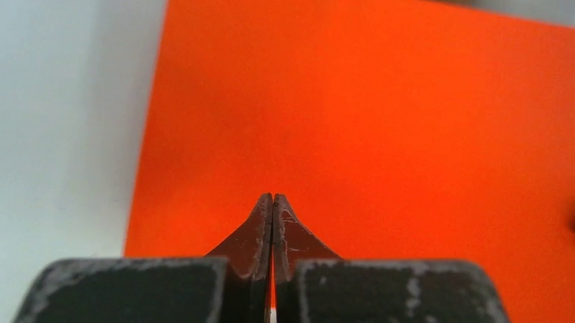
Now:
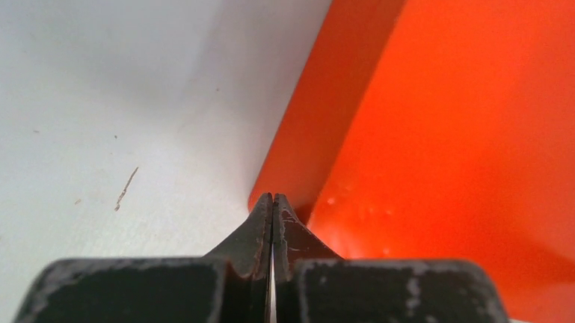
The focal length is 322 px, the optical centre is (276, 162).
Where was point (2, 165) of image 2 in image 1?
[44, 236]
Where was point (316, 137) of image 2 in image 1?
[244, 157]
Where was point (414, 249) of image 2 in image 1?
[350, 221]
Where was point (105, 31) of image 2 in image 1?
[95, 133]
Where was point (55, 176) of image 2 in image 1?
[78, 237]
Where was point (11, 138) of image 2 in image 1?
[47, 216]
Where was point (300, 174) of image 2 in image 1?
[240, 186]
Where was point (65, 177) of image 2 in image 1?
[85, 236]
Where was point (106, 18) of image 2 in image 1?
[94, 125]
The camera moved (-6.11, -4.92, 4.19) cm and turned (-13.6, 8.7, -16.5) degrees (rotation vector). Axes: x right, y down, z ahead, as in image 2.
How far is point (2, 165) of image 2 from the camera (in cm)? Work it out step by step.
Same point in image 1: (44, 236)
Lens distortion: small
Without the rotation = (44, 236) rotated by (13.6, -8.7, 16.5) degrees = (-41, 79)
Shift in y = 79 - 165 = -86 px
Pixels from centre = 79 - 162 = -83 px
Depth = (focal length * move down - pixels from centre * move ahead) / shift = (322 * (-4.92) - (-83) * 4.19) / (-86) = (-1584.24 - (-347.77)) / (-86) = -1236.47 / (-86) = 14.4 cm
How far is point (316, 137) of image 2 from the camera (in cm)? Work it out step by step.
Same point in image 1: (244, 157)
Lens distortion: small
Without the rotation = (244, 157) rotated by (13.6, -8.7, 16.5) degrees = (206, 62)
Shift in x = 206 - 316 = -110 px
Pixels from centre = 206 - 276 = -70 px
Depth = (focal length * move right - pixels from centre * move ahead) / shift = (322 * (-6.11) - (-70) * 4.19) / (-110) = (-1967.42 - (-293.3)) / (-110) = -1674.12 / (-110) = 15.2 cm
